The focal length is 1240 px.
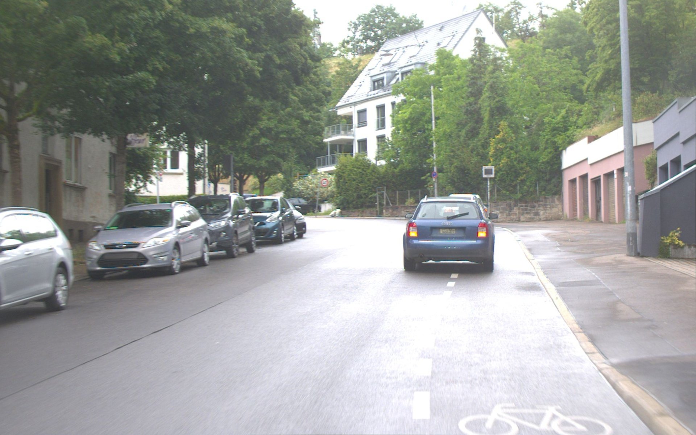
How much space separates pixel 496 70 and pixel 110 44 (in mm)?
54344

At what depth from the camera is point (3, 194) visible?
106 feet

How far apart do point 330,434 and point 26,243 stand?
856 cm

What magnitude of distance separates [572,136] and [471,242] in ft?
152

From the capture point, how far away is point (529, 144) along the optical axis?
7028cm

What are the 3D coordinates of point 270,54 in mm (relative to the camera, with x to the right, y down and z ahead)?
(-2232, -4684, 36949)

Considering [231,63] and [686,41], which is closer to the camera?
[231,63]

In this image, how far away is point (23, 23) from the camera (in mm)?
22305

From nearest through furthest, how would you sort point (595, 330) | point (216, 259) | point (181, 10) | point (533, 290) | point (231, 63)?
point (595, 330)
point (533, 290)
point (181, 10)
point (216, 259)
point (231, 63)

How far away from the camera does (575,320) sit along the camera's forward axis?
15202 millimetres

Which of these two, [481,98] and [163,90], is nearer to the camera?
[163,90]

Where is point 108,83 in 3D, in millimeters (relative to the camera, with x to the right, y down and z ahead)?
(-5237, -2838, 27387)

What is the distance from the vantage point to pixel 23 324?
1526 centimetres

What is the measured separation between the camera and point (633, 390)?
9359mm

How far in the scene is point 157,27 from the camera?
2625 cm

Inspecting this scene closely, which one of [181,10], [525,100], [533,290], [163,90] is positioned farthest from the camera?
[525,100]

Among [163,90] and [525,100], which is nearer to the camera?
[163,90]

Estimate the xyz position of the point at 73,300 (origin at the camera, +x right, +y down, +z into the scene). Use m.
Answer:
(-3.84, 1.23, 17.52)

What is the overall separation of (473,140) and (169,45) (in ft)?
151

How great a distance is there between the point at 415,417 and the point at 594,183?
5732 centimetres

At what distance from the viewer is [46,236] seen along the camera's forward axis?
56.8ft

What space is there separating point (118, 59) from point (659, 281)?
45.2ft

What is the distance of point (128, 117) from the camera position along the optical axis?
30.8m
